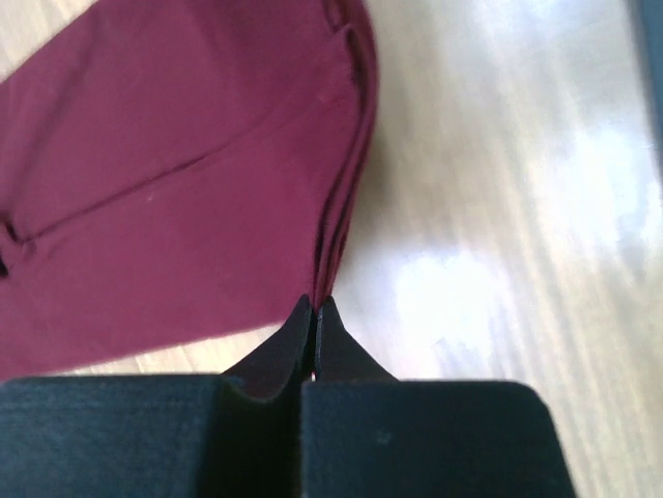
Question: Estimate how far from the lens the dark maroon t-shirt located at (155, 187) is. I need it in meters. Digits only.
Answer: 0.28

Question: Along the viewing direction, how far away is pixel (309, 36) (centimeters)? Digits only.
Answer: 22

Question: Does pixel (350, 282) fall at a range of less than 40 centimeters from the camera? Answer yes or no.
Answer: Yes.

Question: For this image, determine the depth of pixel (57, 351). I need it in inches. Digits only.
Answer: 14

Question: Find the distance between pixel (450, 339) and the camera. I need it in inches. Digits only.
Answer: 10

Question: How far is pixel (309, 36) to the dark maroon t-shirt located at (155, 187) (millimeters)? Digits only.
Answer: 144

